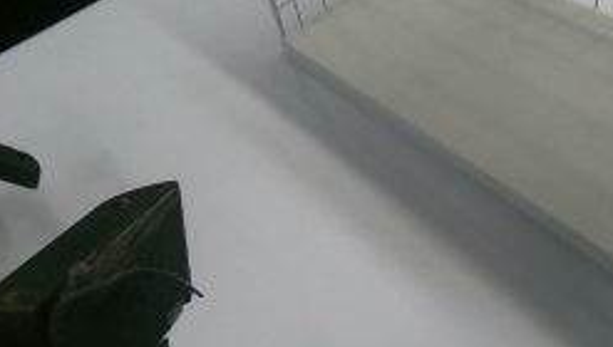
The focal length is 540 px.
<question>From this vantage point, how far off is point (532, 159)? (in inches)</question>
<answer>10.9 in</answer>
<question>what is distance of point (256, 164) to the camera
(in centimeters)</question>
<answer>34.3 cm</answer>
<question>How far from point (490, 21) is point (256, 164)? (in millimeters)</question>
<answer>183 mm</answer>
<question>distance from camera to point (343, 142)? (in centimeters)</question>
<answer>33.7 cm</answer>
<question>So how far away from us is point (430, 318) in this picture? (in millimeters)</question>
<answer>254 mm</answer>
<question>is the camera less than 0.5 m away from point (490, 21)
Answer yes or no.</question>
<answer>yes</answer>
